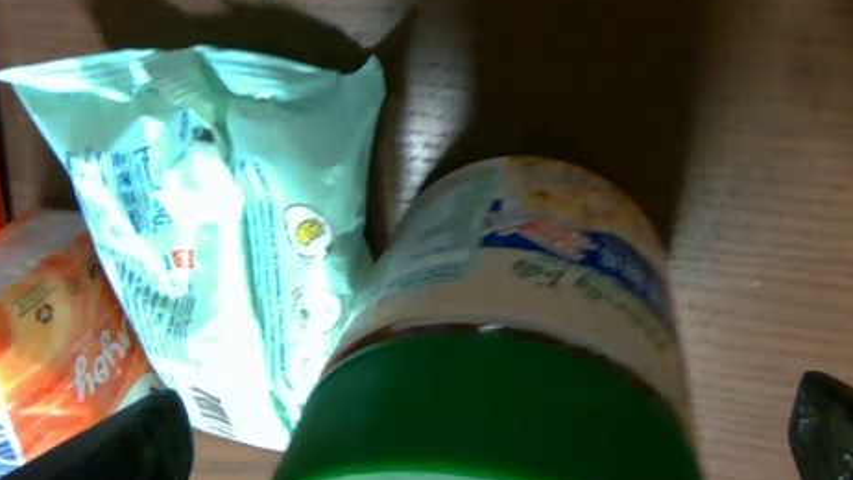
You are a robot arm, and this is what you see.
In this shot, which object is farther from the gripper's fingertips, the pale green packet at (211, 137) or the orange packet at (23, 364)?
the orange packet
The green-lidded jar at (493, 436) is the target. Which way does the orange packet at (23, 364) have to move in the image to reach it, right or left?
right
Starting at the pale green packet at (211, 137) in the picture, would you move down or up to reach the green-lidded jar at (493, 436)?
down
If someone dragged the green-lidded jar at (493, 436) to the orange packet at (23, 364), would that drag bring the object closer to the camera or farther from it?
farther
